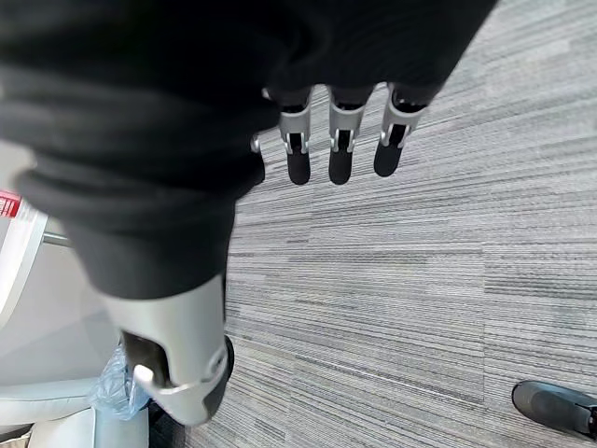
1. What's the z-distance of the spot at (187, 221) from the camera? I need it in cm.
6.1 centimeters.
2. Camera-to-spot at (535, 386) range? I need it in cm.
48.1 centimeters.
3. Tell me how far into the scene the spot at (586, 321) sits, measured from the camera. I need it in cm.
46.8 centimeters.
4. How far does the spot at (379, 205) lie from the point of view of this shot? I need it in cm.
74.5 centimeters.
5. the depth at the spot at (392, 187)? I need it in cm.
73.0 centimeters.
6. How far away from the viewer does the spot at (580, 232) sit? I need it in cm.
49.3 centimeters.
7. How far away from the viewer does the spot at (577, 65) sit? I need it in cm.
53.3 centimeters.
